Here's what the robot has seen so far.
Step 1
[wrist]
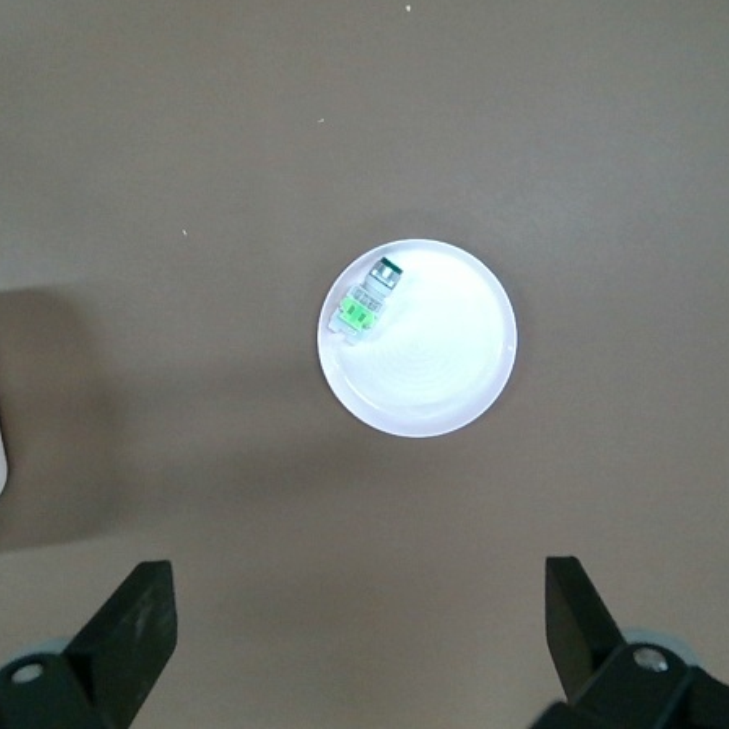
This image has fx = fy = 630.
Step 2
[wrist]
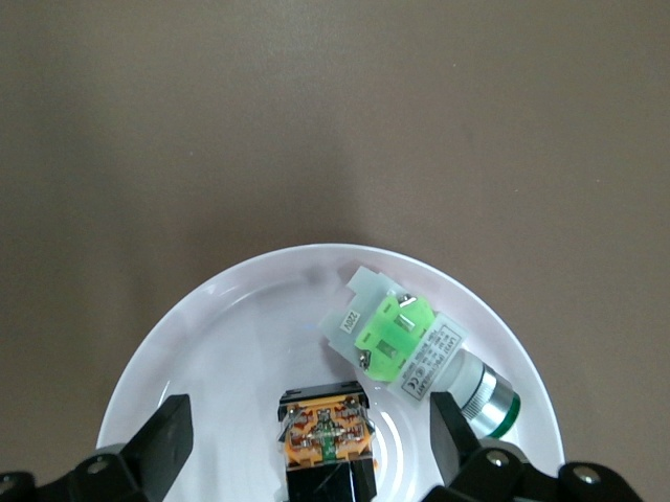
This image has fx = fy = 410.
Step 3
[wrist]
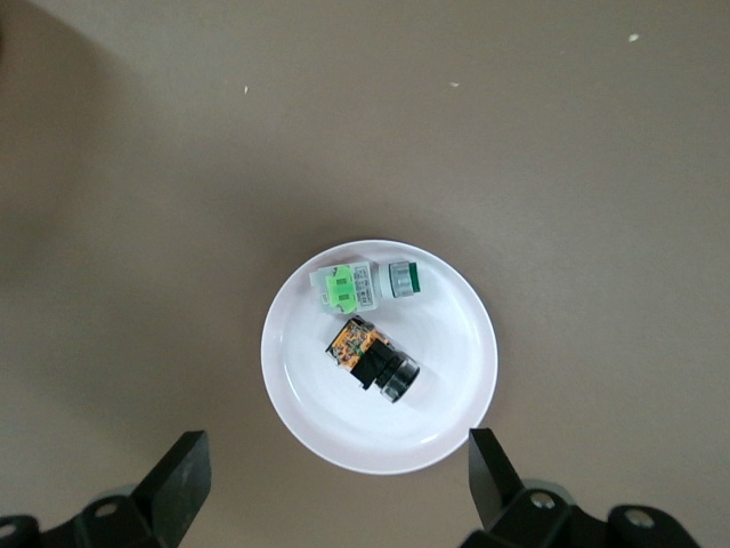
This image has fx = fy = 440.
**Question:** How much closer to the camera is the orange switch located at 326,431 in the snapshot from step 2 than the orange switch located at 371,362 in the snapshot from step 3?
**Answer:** 18.0 cm

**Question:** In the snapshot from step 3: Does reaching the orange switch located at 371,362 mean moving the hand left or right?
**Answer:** right

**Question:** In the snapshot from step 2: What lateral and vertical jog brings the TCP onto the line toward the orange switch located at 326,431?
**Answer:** right by 0.6 cm / down by 0.5 cm

